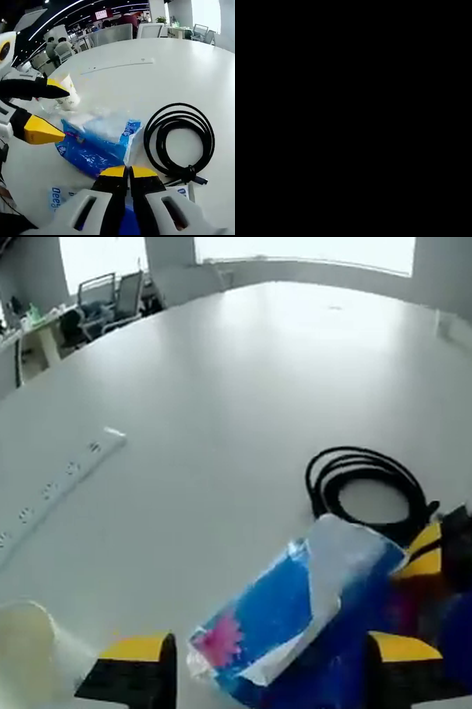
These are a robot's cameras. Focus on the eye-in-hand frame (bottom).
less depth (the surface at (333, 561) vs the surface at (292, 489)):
The surface at (333, 561).
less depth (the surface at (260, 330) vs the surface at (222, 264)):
The surface at (260, 330).
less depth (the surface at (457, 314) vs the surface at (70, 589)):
The surface at (70, 589).
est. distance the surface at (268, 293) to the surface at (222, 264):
149.6cm.
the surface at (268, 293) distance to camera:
112.7cm.
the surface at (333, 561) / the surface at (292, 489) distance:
13.4cm.
